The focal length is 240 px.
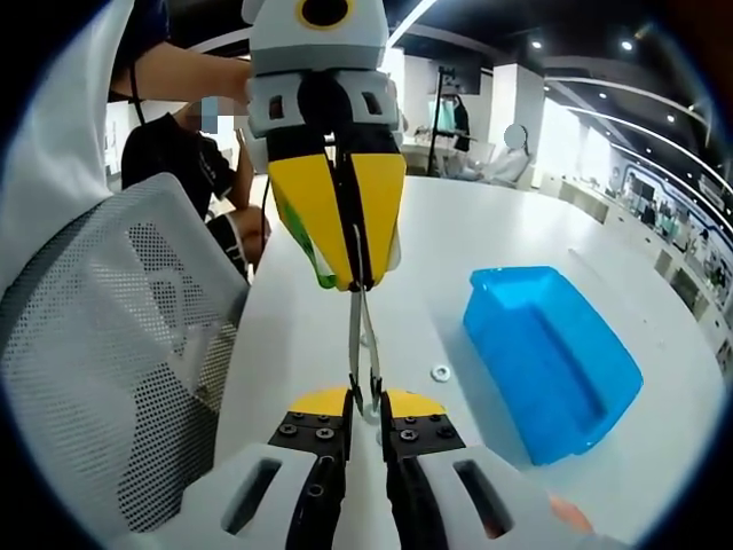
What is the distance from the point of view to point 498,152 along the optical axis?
9.011ft

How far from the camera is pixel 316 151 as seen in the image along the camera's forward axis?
7.7 centimetres

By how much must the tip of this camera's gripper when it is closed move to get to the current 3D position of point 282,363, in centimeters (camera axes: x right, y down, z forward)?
(-7.2, 0.3, 4.7)

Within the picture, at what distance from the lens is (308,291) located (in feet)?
0.800

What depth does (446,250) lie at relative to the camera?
32.8 centimetres

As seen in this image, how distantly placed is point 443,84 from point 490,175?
91.7cm

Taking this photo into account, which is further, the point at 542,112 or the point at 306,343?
the point at 542,112

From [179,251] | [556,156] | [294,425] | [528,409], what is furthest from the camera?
[556,156]

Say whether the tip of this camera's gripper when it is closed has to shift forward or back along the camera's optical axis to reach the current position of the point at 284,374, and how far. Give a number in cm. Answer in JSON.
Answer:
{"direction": "forward", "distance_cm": 4.0}

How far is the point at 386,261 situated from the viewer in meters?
0.074

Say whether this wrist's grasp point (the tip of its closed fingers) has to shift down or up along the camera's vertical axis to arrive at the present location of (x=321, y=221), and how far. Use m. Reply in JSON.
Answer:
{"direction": "up", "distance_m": 0.080}

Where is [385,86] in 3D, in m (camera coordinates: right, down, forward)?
(0.009, -0.107, 0.102)

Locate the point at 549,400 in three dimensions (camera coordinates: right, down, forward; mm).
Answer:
(109, 73, 103)

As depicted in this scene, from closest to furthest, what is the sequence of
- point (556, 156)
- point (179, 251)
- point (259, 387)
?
point (259, 387)
point (179, 251)
point (556, 156)

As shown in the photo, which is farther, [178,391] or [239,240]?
[239,240]

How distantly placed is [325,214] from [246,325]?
0.569 feet

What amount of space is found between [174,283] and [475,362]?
10.86 inches

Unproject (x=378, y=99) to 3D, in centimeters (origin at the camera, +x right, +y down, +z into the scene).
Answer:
(0.5, -9.1, 9.6)

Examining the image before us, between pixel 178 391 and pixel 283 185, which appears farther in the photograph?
pixel 178 391

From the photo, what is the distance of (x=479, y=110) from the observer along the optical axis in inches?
122.12

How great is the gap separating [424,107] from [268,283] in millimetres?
4031

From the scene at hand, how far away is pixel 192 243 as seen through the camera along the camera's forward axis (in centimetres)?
18.9

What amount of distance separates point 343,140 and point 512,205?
64.9 cm

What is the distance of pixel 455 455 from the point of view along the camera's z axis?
5.2cm

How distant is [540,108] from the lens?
102.70 inches

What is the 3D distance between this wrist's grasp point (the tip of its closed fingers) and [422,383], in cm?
5.5

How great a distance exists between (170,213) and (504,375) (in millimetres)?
318
